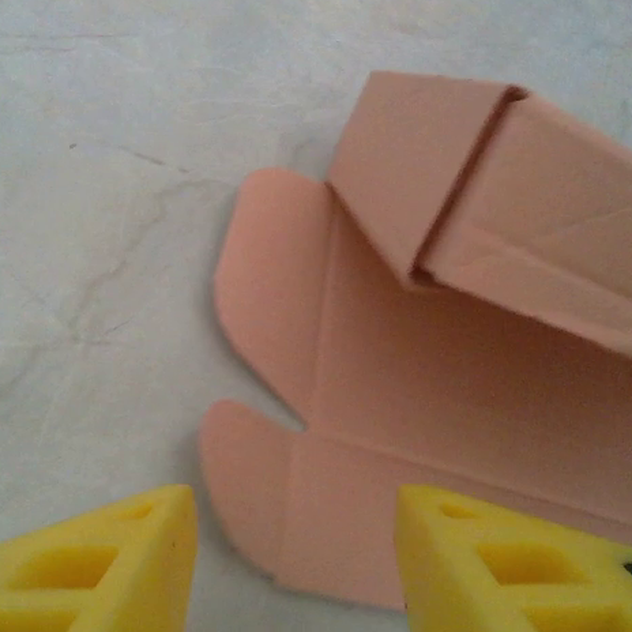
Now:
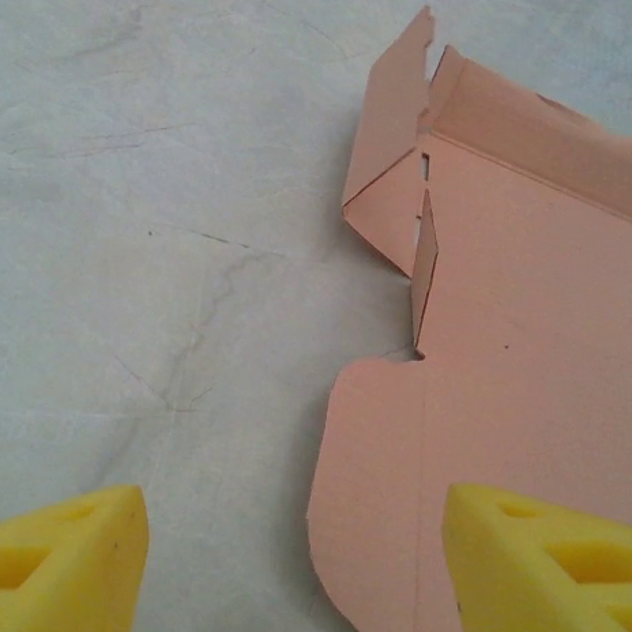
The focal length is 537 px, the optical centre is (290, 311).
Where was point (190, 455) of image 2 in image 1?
[96, 393]
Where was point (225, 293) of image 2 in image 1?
[155, 218]
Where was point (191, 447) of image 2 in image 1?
[98, 384]
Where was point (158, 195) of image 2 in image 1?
[86, 106]
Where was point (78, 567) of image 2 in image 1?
on the gripper
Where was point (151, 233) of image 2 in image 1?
[73, 146]
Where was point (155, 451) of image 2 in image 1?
[55, 386]
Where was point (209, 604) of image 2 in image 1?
hidden
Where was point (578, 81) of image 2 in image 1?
[558, 43]
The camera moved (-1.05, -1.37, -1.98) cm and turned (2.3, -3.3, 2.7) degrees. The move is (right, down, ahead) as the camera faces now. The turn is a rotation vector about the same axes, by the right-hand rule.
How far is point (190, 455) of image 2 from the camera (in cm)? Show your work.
In image 1: (96, 393)
Lens distortion: small
With the camera's turn undone = (96, 393) rotated by (-2.3, 3.3, -2.7) degrees = (134, 422)
Parallax in x = 134 - 190 = -56 px
Pixels from centre = 134 - 290 = -156 px
Depth = (focal length * move right - pixels from centre * move ahead) / parallax = (537 * (-1.05) - (-156) * (-1.98)) / (-56) = (-563.85 - 308.88) / (-56) = -872.73 / (-56) = 15.6 cm
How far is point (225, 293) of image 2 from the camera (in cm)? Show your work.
In image 1: (155, 218)
Lens distortion: small
With the camera's turn undone = (155, 218) rotated by (-2.3, 3.3, -2.7) degrees = (185, 247)
Parallax in y = 247 - 293 = -46 px
Pixels from centre = 247 - 311 = -64 px
Depth = (focal length * move down - pixels from centre * move ahead) / parallax = (537 * (-1.37) - (-64) * (-1.98)) / (-46) = (-735.69 - 126.72) / (-46) = -862.41 / (-46) = 18.7 cm
